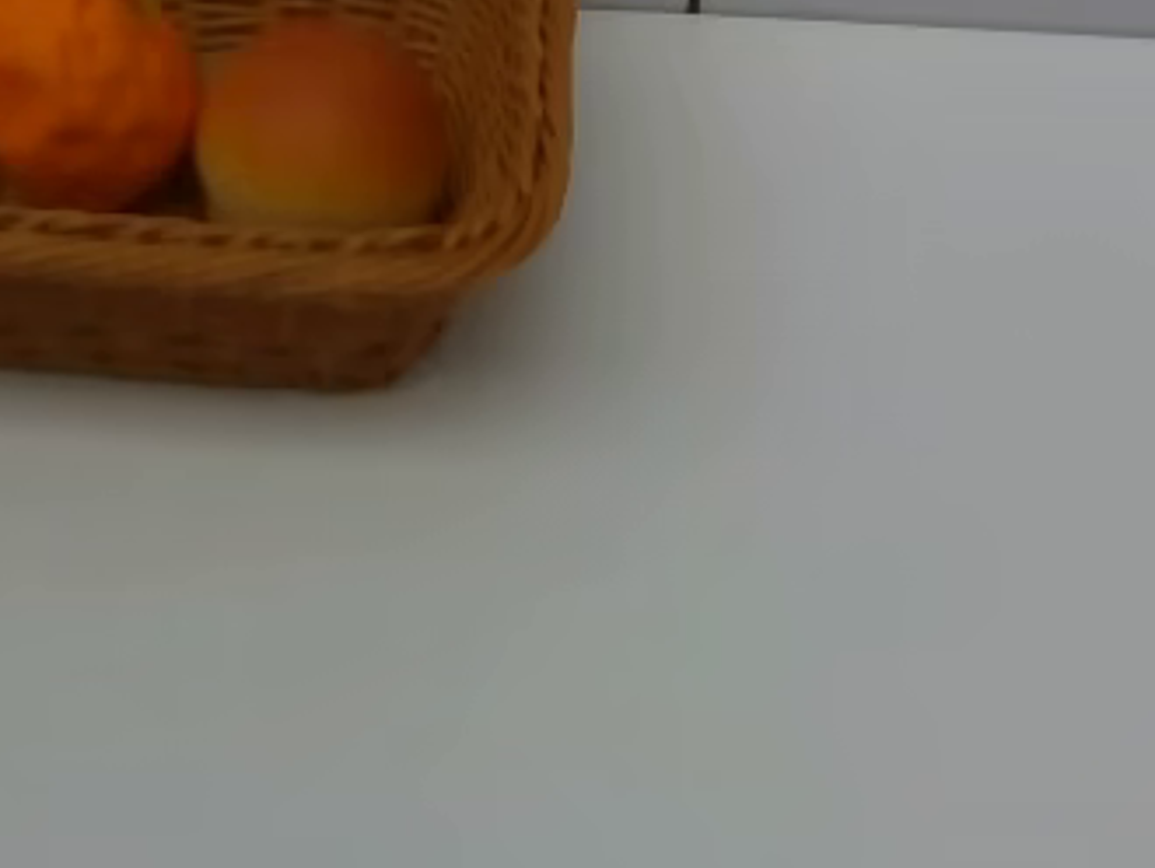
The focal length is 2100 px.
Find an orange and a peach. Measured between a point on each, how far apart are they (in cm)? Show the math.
Orange: at (68, 68), depth: about 50.0 cm
Peach: at (323, 120), depth: about 49.1 cm
Offset in the image plane: about 6.2 cm
Depth offset = 50.0 - 49.1 = 0.9 cm
Straight-line distance = sqrt(offset in the image plane^2 + depth offset^2) = sqrt(6.2^2 + 0.9^2) = 6.3 cm
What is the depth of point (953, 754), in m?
0.422
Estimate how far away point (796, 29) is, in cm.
60.5
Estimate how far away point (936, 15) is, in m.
0.606
